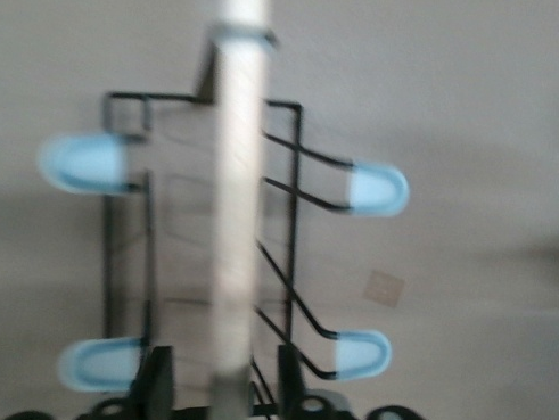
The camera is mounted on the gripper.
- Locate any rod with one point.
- x=236, y=211
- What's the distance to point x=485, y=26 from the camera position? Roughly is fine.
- 342 millimeters
